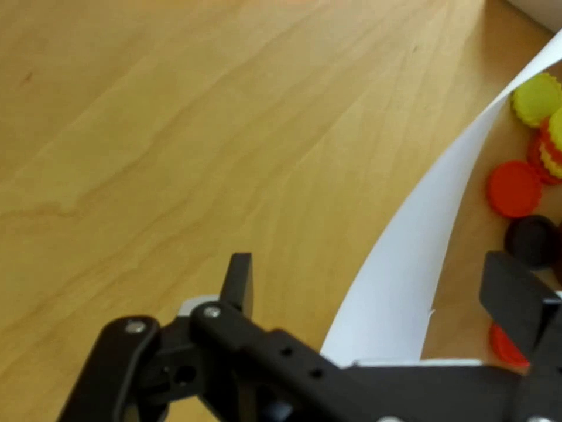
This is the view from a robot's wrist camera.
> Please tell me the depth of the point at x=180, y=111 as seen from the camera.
20.1 centimeters
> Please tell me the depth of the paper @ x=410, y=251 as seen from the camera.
20.2 centimeters
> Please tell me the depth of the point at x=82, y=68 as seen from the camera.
19.2 centimeters
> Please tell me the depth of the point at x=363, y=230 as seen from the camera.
21.9 centimeters
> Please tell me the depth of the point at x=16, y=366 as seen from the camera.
18.1 centimeters
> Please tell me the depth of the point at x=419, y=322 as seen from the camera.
22.0 centimeters
